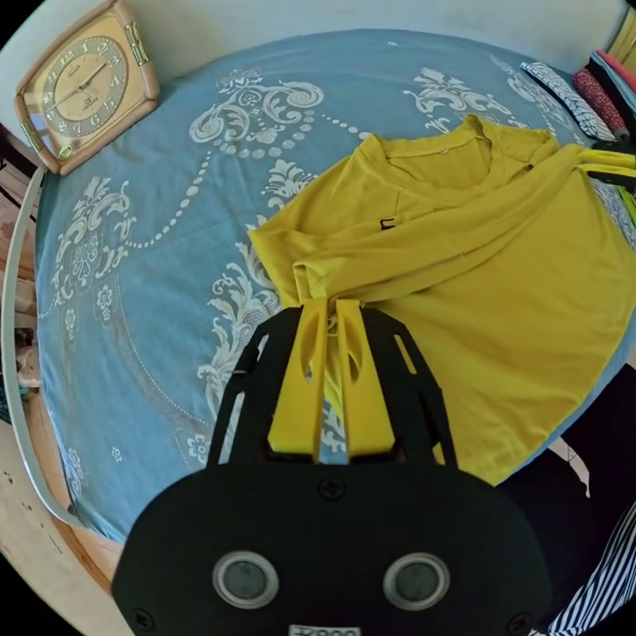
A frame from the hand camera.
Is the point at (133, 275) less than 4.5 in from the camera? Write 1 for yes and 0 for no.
0
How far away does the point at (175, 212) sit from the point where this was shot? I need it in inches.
11.0 in
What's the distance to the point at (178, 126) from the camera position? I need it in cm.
30.5 cm
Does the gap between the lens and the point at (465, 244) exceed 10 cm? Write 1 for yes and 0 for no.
1
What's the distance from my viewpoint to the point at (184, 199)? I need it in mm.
280 mm
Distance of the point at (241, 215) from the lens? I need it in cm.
26.9 cm
